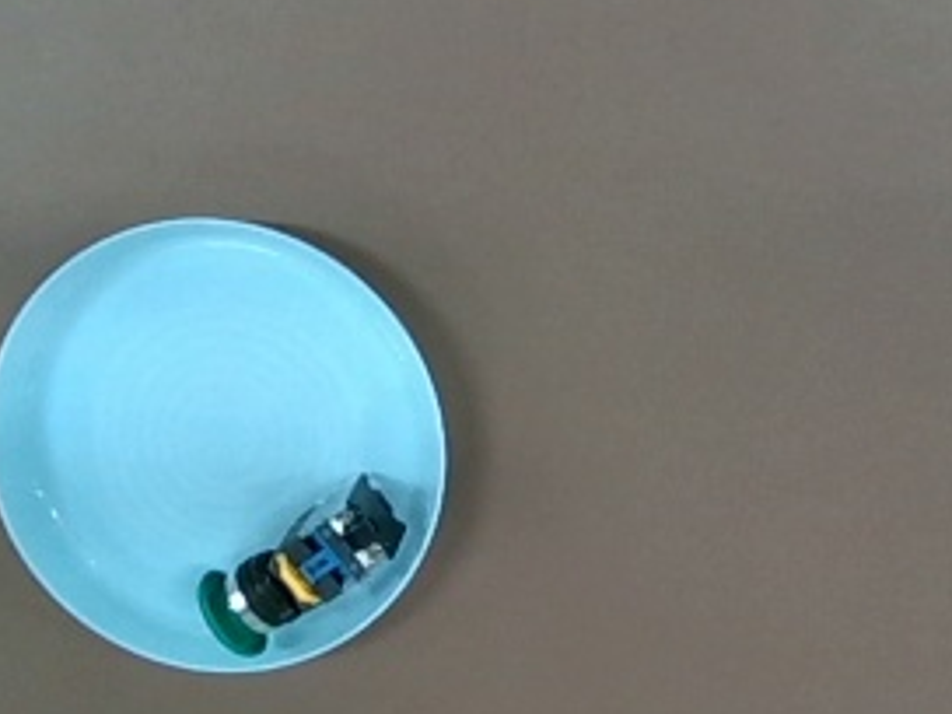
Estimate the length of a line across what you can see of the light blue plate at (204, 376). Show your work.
Real span ≈ 18.1 cm
Opposite edges: (217, 222), (217, 670)
Span in the image = 670 - 222 = 448 px
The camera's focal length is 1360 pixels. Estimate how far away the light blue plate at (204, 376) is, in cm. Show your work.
Distance from the camera = focal length × real span / span in the image = 1360 × 18.1 / 448 = 54.9 cm
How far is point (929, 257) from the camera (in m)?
0.522
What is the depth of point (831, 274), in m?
0.525
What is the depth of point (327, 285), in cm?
53.3
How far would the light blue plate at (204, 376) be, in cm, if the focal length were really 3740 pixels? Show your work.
Distance from the camera = focal length × real span / span in the image = 3740 × 18.1 / 448 = 151.1 cm
